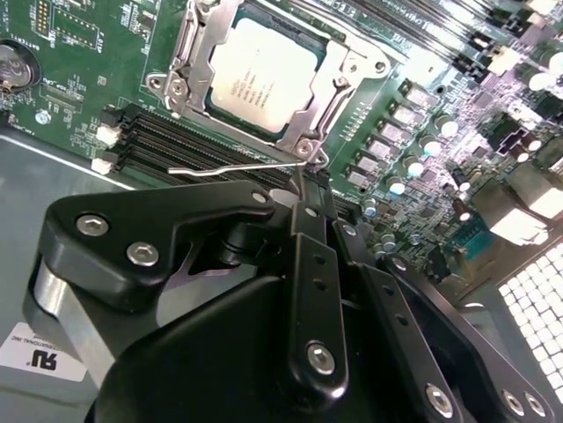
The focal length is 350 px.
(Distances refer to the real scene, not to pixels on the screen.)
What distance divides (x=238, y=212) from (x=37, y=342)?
96mm

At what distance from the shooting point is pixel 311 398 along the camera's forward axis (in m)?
0.059

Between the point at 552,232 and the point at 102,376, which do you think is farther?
the point at 552,232

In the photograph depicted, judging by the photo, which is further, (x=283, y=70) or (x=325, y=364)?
(x=283, y=70)

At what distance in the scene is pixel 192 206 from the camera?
0.093 meters

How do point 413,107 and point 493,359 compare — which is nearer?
point 493,359

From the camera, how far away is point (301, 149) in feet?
0.605

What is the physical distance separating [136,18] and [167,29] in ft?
0.047

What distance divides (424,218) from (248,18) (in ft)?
0.491

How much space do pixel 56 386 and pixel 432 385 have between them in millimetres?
128

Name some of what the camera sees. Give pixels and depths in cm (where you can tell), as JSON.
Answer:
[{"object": "thin wire locking lever", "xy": [229, 170]}, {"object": "cpu cover", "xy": [339, 88], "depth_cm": 16.5}]

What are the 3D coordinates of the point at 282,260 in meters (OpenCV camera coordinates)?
(0.001, 0.015, 0.100)

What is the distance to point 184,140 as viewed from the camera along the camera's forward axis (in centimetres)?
18.8

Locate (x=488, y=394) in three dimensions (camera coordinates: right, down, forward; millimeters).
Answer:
(48, 42, 79)

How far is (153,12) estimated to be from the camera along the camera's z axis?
6.07 inches

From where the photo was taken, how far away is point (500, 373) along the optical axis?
0.085 meters

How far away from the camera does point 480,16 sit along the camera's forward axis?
144mm

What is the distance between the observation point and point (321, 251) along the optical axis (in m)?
0.096
